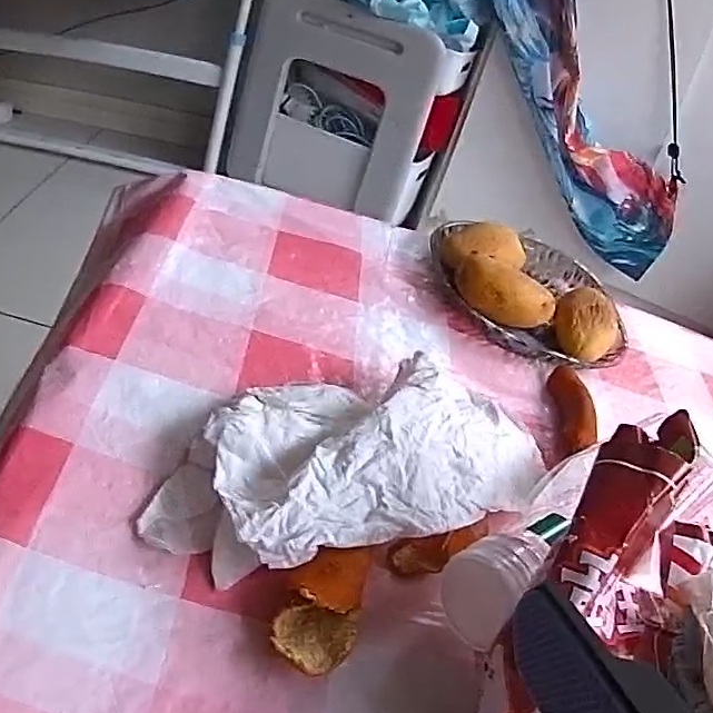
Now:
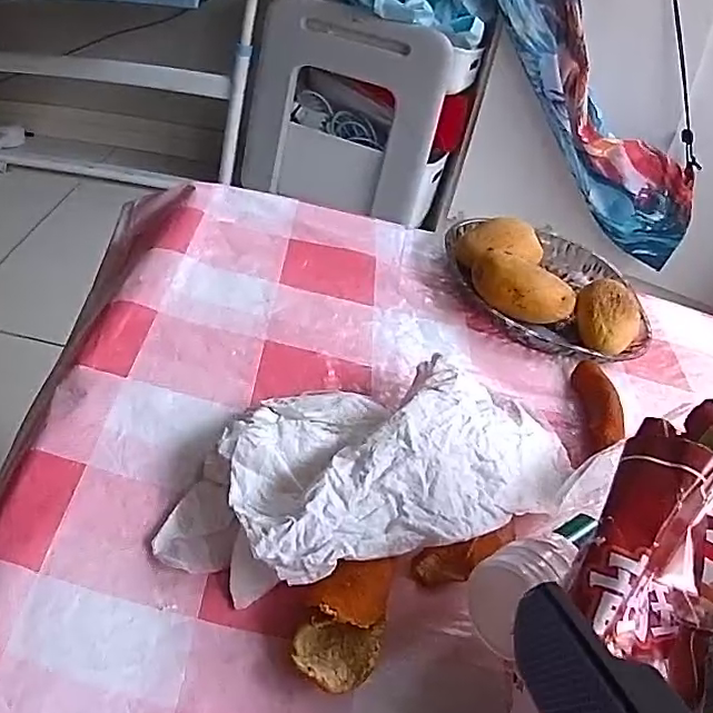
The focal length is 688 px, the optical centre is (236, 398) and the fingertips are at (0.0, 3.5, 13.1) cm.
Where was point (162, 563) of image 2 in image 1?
[147, 543]
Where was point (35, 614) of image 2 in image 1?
[21, 590]
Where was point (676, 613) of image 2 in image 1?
[642, 612]
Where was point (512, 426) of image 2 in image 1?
[489, 426]
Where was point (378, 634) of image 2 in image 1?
[354, 620]
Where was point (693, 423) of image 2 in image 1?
[666, 431]
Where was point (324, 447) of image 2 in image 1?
[307, 437]
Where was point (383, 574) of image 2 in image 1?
[360, 562]
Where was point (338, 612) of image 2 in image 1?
[317, 597]
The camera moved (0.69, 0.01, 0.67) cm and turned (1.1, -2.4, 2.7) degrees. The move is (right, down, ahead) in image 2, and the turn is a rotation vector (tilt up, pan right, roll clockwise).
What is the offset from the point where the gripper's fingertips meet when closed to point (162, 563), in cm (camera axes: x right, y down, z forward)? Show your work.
Match in image 1: (147, 543)
Lens distortion: small
With the camera's turn undone = (147, 543) rotated by (-1.1, 2.4, -2.7) degrees = (183, 560)
Parallax in x = 183 - 162 = 21 px
Pixels from centre = 183 - 236 = -53 px
Depth = (focal length * move right - pixels from centre * move ahead) / parallax = (688 * 0.69 - (-53) * 0.67) / 21 = (474.72 - (-35.51)) / 21 = 510.23 / 21 = 24.3 cm
Right of the camera: about -2.6 cm
Down from the camera: about 6.0 cm
From the fingertips = (right, down, depth) - fingertips = (-2.6, 6.0, 24.3) - (0.0, 3.5, 13.1) = (-2.6, 2.5, 11.2) cm
Would the fingertips close on that exact spot? no
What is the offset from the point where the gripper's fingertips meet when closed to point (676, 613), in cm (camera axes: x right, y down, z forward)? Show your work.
Match in image 1: (642, 612)
Lens distortion: too large to triangulate
Depth: about 18.6 cm
Right of the camera: about 14.7 cm
Down from the camera: about 7.2 cm
From the fingertips = (right, down, depth) - fingertips = (14.7, 7.2, 18.6) - (0.0, 3.5, 13.1) = (14.7, 3.7, 5.5) cm
Would the fingertips close on that exact spot? no
